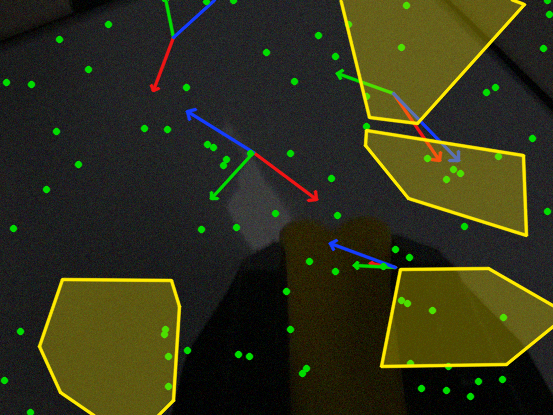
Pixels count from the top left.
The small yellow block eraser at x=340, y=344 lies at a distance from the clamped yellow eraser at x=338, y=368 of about 4mm.
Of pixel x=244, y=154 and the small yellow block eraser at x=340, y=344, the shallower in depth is the small yellow block eraser at x=340, y=344.
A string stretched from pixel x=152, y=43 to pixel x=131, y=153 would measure 42mm.
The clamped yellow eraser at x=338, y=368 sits 77mm from the camera.
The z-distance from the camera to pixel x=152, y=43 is 152mm.
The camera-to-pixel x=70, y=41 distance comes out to 152mm.
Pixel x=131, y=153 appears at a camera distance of 133mm.
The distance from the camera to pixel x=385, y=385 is 76mm.
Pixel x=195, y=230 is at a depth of 122mm.
